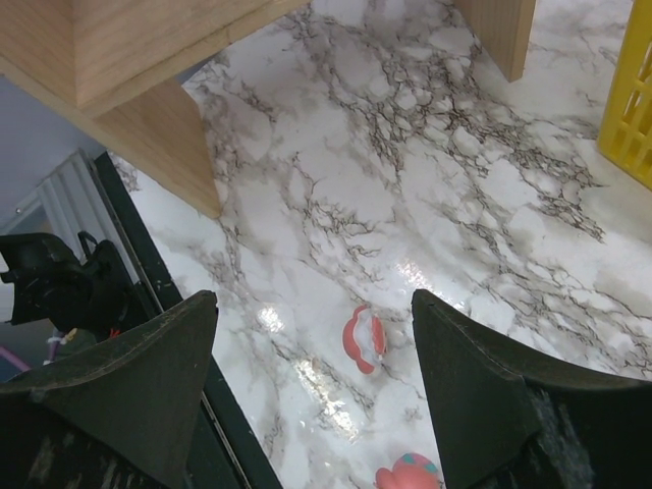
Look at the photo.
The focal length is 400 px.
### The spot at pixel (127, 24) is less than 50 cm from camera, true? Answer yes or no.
Yes.

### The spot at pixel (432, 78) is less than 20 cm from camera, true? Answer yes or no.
No.

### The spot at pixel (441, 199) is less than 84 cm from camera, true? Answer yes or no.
Yes.

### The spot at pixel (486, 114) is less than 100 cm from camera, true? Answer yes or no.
Yes.

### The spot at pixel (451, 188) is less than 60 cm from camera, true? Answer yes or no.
Yes.

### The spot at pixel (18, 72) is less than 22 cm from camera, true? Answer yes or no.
No.

